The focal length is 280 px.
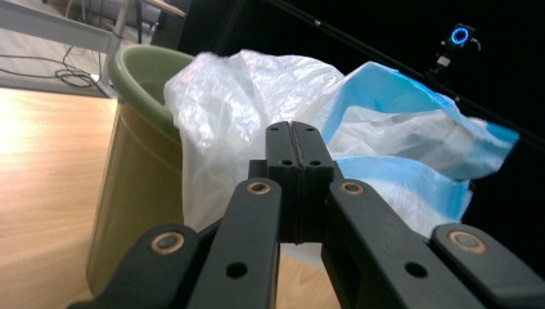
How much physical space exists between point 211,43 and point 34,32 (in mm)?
946

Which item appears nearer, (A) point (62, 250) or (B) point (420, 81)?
(A) point (62, 250)

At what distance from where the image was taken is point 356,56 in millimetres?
1288

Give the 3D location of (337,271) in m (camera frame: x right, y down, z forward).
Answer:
(0.018, 0.032, 0.077)

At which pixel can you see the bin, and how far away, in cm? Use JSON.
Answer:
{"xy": [129, 168], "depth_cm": 18.2}

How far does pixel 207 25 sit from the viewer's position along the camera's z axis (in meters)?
1.64

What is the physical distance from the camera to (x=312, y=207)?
0.09 metres

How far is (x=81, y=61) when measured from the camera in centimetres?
211.9

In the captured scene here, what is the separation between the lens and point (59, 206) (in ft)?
0.98

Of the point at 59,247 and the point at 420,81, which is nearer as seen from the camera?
the point at 59,247

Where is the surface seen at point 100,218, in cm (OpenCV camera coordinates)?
(-13.6, 5.0, 21.9)

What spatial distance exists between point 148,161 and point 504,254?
171 millimetres

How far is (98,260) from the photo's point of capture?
0.23m

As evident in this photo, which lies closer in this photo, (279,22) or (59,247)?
(59,247)

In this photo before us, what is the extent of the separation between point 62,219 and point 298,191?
30.7 cm

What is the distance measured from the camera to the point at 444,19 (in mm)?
1108

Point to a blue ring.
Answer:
[460,35]

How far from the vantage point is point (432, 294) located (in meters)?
0.04

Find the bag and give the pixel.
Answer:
[257, 90]

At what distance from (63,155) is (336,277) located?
413mm
